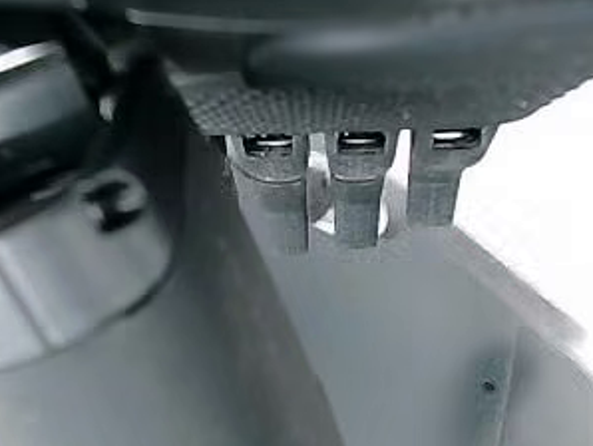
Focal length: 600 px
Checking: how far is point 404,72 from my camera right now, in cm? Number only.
6.9

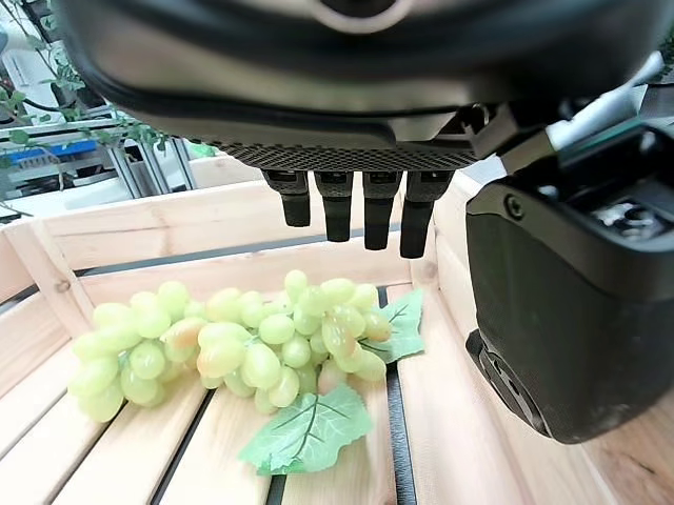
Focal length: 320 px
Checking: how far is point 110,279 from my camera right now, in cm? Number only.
35.3

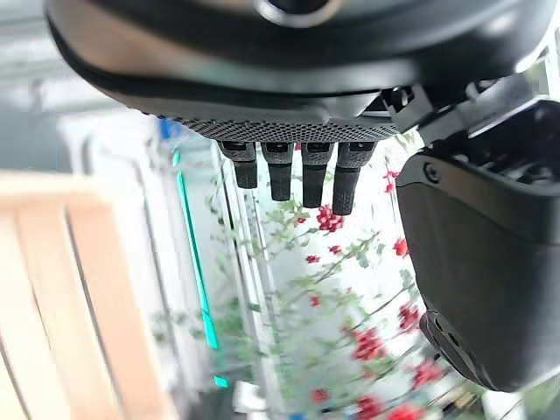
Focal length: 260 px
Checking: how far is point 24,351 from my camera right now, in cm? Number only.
30.6

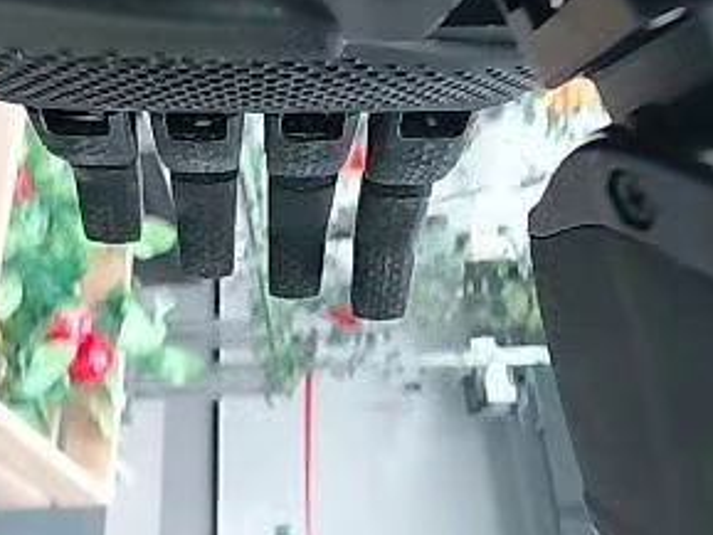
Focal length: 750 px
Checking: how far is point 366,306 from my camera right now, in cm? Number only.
18.0

